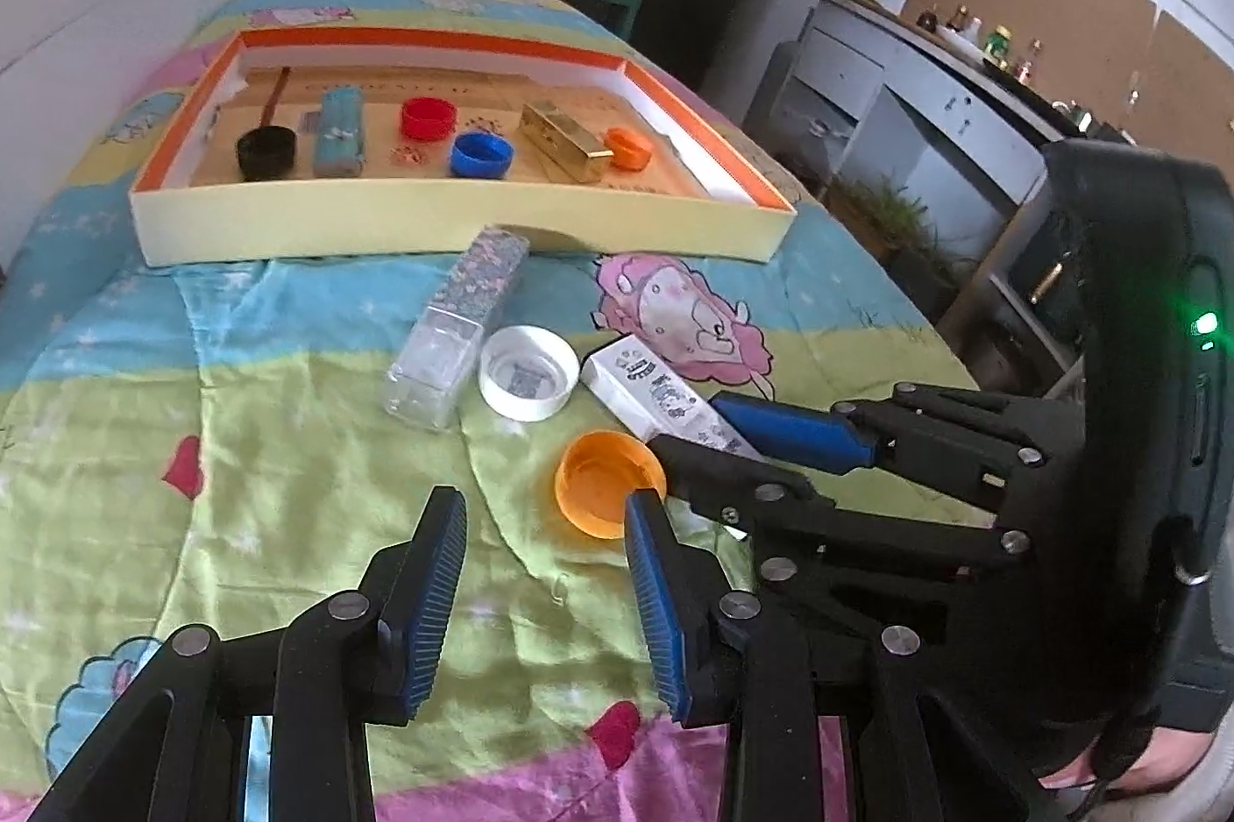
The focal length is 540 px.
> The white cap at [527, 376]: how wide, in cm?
3.0 cm.
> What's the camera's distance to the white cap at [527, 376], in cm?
17.1 cm.
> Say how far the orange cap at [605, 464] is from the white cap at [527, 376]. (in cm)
3.8 cm.
